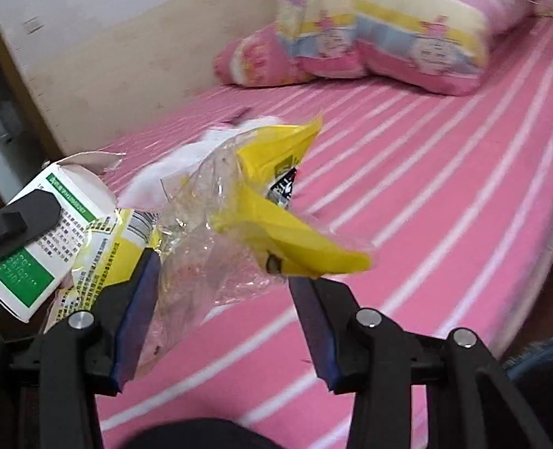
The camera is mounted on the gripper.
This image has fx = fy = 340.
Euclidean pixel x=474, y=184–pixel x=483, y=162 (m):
0.05
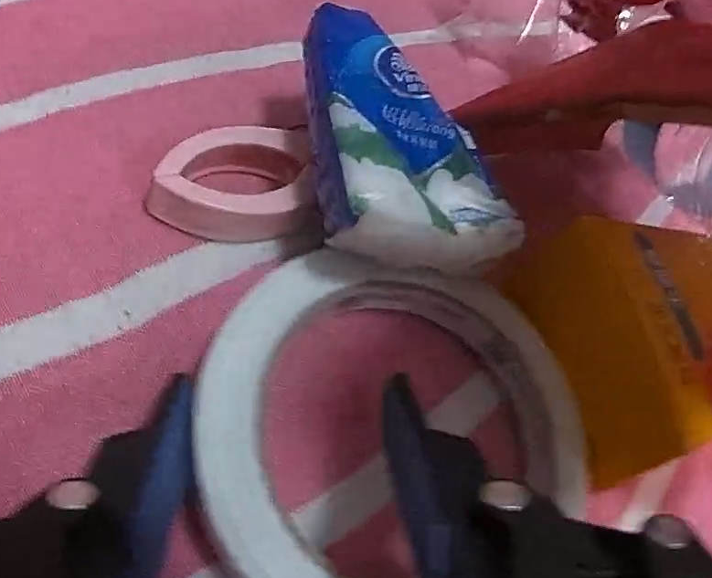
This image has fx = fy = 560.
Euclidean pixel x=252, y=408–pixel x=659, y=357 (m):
0.10
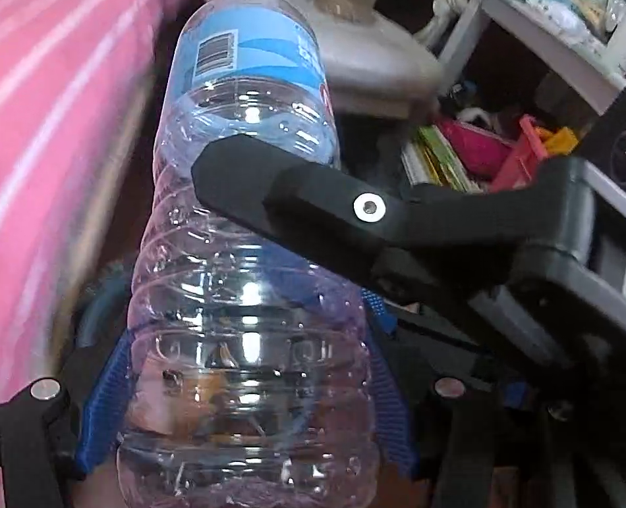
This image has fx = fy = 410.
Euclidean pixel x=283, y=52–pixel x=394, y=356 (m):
0.11
